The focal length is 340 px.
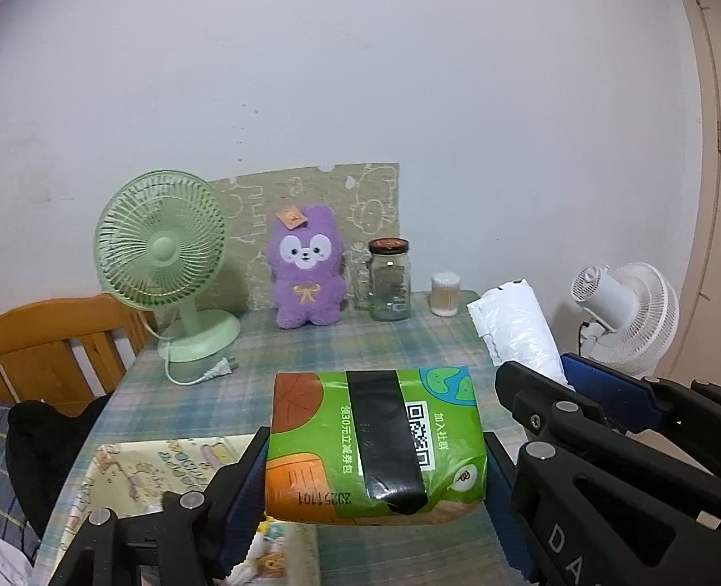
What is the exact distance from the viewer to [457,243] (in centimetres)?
71.9

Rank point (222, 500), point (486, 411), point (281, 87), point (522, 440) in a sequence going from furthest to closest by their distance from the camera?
1. point (281, 87)
2. point (486, 411)
3. point (522, 440)
4. point (222, 500)

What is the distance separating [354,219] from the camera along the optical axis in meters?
0.677

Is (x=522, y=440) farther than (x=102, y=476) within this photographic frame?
Yes

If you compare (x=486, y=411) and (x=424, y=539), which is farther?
(x=486, y=411)

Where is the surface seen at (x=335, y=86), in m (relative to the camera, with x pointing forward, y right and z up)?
(0.570, -0.051, 0.400)

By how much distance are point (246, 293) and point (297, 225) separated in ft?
0.642

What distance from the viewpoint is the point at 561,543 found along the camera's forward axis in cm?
4.2

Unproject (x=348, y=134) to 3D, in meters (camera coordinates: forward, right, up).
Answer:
(0.611, -0.024, 0.307)

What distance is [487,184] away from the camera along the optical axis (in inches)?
26.72

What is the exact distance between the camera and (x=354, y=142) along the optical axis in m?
0.618

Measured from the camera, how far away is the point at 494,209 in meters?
0.701

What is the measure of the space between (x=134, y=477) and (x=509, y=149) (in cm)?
84.0

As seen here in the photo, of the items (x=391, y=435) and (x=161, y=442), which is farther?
(x=161, y=442)

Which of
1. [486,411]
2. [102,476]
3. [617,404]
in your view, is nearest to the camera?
[617,404]

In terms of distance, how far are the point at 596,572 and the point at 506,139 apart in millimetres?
774

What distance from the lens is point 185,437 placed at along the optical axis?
14.59 inches

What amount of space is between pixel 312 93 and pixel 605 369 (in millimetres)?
647

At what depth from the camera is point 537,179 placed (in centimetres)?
68.4

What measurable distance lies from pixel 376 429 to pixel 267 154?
2.028 ft

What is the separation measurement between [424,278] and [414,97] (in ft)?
1.283

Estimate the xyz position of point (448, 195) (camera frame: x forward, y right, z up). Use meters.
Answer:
(0.679, 0.181, 0.208)

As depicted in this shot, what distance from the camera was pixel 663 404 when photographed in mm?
79
